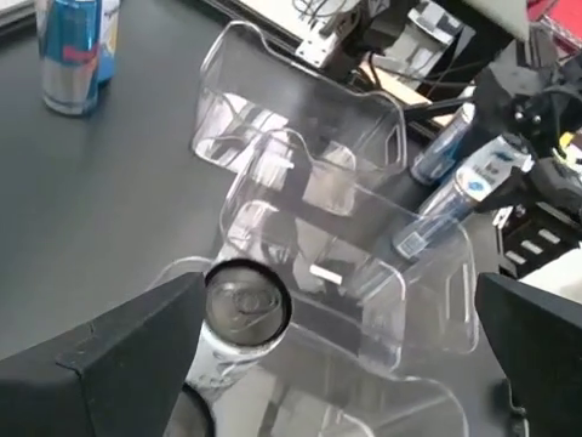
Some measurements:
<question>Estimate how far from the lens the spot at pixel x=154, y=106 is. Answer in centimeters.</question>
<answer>Approx. 51.1 centimeters</answer>
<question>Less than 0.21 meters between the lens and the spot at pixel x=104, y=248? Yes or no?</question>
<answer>No</answer>
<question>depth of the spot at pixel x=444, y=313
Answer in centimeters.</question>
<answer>Approx. 41.0 centimeters</answer>
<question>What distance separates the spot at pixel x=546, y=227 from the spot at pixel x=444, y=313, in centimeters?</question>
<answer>Approx. 50.2 centimeters</answer>
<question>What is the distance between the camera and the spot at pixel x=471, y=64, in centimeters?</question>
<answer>Approx. 108.8 centimeters</answer>
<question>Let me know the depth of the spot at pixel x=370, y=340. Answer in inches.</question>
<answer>Approx. 16.8 inches</answer>
